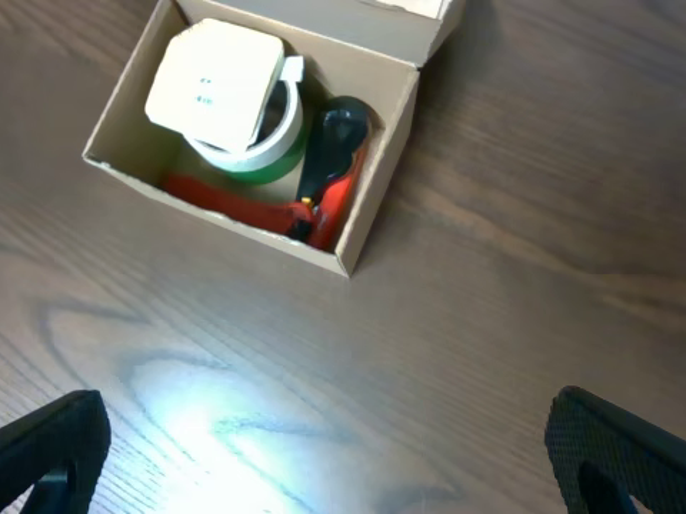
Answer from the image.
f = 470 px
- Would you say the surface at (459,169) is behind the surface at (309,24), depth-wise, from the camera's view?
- yes
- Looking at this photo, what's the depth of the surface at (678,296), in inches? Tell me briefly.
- Close to 14.0 inches.
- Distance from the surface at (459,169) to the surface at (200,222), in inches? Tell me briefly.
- About 8.8 inches, straight-line.
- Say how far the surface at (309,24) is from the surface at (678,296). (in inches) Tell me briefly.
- Close to 13.2 inches.
